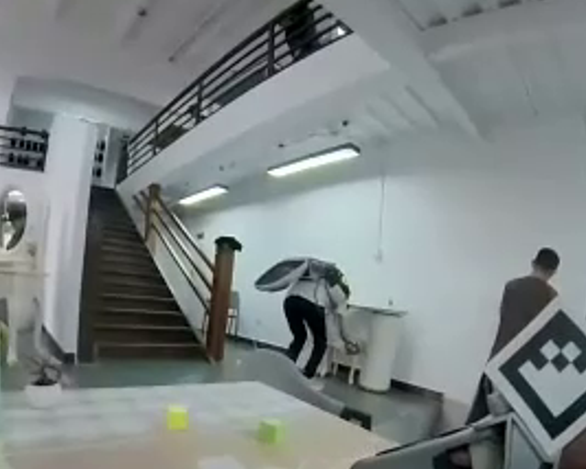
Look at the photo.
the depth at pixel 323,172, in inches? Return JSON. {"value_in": 168.2}
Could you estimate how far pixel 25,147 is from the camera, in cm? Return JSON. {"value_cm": 478.2}
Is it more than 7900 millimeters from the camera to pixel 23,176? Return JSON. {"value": false}
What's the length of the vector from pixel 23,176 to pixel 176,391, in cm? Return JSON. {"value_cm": 593.4}
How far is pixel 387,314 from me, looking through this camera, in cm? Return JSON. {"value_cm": 311.3}
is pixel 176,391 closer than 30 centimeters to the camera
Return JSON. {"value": false}
